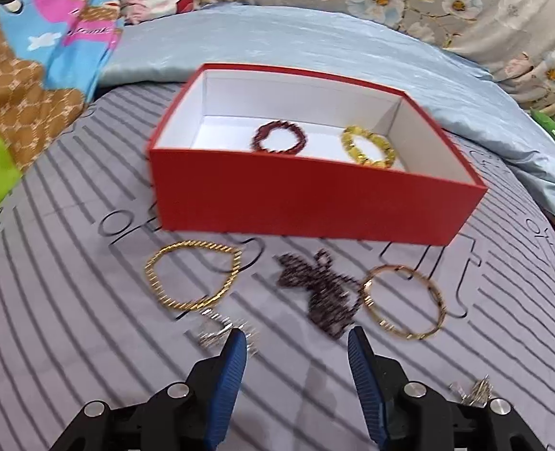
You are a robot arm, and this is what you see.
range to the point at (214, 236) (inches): 8
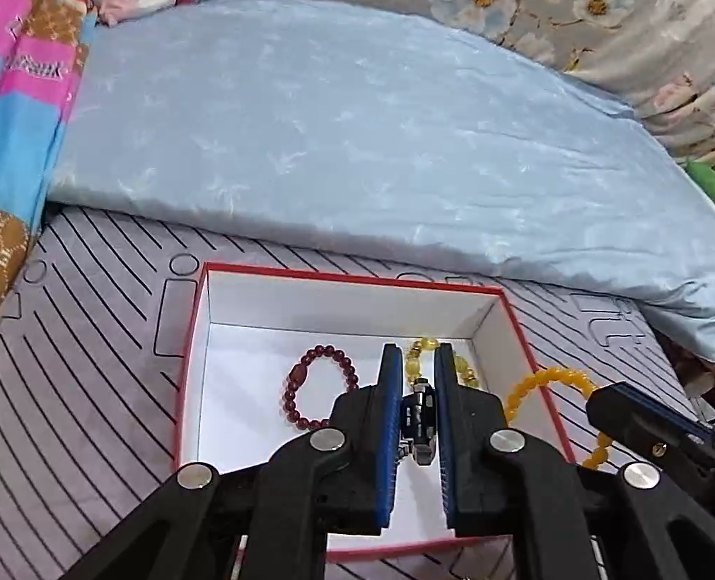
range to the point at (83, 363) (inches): 10
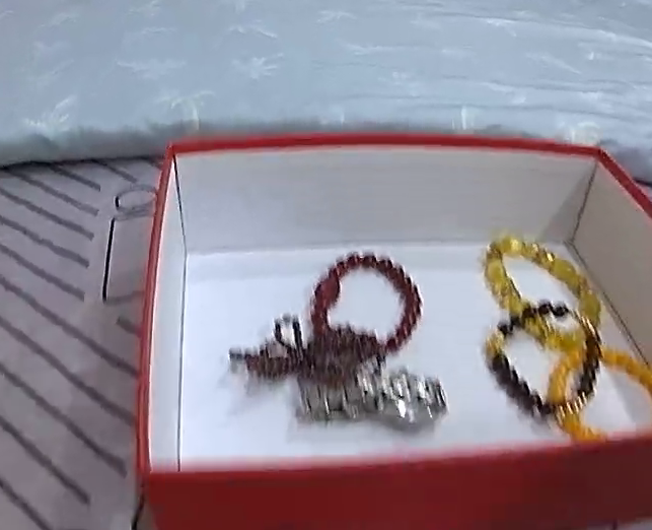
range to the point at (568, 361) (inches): 10
